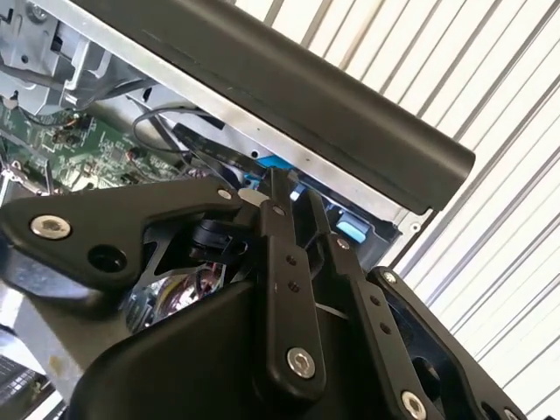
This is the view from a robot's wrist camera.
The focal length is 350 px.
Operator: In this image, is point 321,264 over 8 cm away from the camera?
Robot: Yes.
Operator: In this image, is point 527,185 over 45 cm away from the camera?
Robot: No.
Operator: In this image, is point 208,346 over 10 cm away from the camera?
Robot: No.
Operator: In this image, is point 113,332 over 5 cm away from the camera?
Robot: Yes.
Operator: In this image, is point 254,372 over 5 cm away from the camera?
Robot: Yes.
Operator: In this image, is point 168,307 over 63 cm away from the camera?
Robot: No.
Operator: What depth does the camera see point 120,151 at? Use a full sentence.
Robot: Along the camera's viewing axis, point 120,151 is 35.2 cm out.
